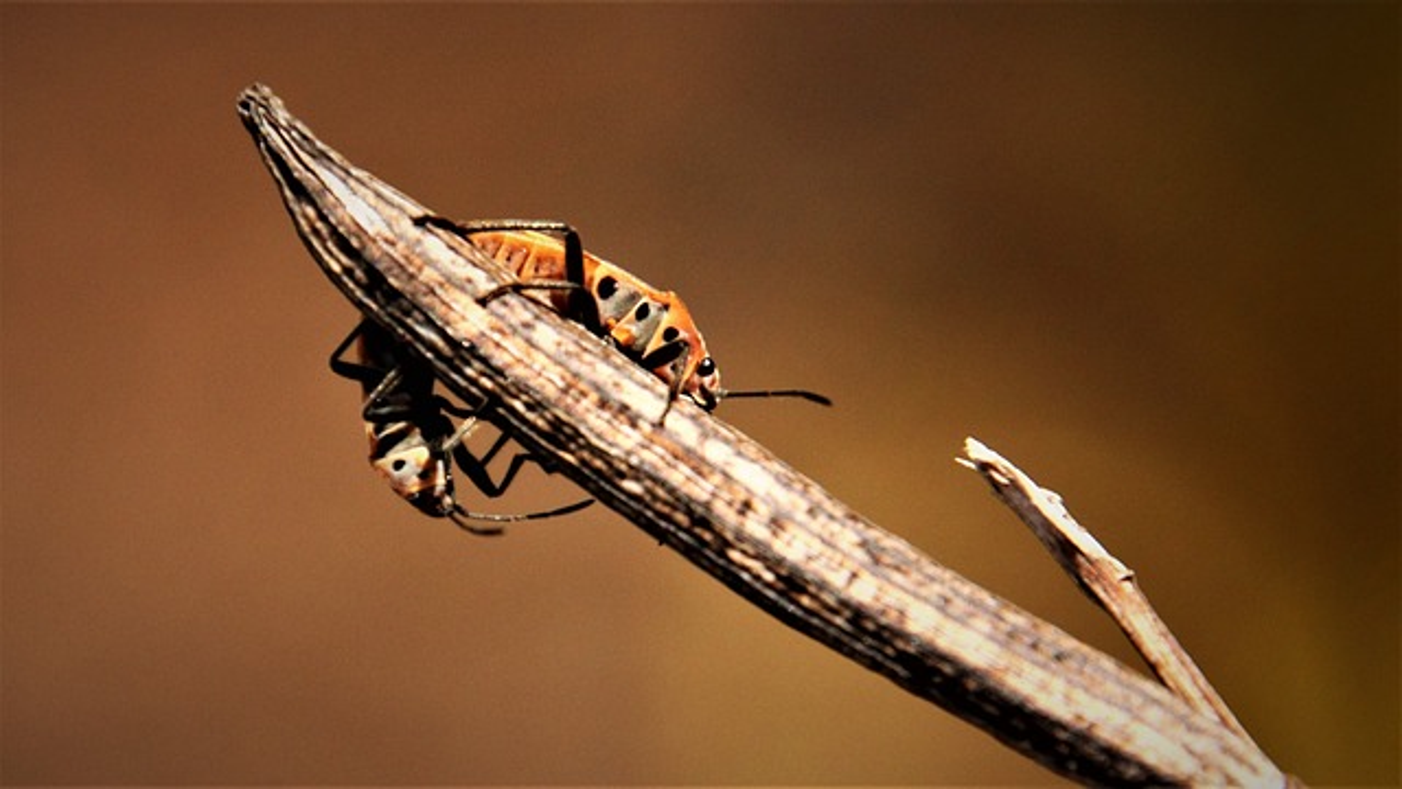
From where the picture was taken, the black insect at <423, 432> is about 8 cm away.
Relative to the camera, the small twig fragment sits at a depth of 7 cm.
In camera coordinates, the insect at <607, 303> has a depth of 8 cm.
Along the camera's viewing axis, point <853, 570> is 7 cm out.
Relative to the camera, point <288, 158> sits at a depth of 7 cm.
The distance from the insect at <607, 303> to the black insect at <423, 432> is 1 cm.
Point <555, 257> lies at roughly 8 cm from the camera.
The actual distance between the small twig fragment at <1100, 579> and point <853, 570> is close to 1 cm.
